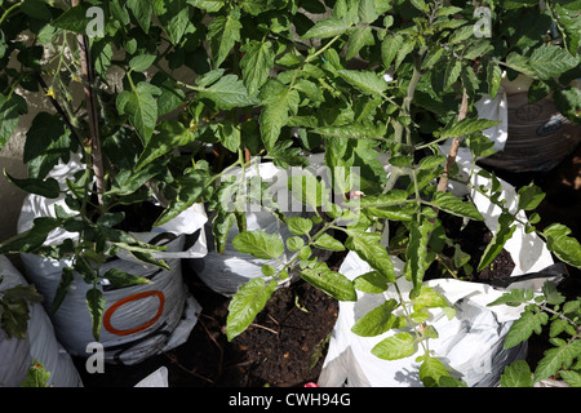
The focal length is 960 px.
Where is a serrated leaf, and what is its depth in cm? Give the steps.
Position in the image: (247, 305)
Opposite edges: (226, 336), (270, 280)
Span in pixels = sqrt((270 - 226)**2 + (336 - 280)**2) = 71 px
Physical span ~ 7.8 cm
Distance = focal length * physical span / span in pixels = 960 * 7.8 / 71 = 105.5 cm
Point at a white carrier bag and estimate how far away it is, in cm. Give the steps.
Position in the image: (456, 334)
Opposite edges: (324, 386), (546, 249)
Span in pixels = sqrt((546 - 324)**2 + (386 - 249)**2) = 261 px
Physical span ~ 35.2 cm
Distance = focal length * physical span / span in pixels = 960 * 35.2 / 261 = 129.5 cm
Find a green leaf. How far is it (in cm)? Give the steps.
Position in the image: (417, 253)
Opposite edges: (413, 297), (424, 218)
Span in pixels = sqrt((424 - 413)**2 + (297 - 218)**2) = 80 px
Physical span ~ 8.6 cm
Distance = focal length * physical span / span in pixels = 960 * 8.6 / 80 = 103.2 cm
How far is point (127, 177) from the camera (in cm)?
119.6
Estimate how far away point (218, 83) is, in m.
1.122
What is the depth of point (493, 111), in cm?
150.9
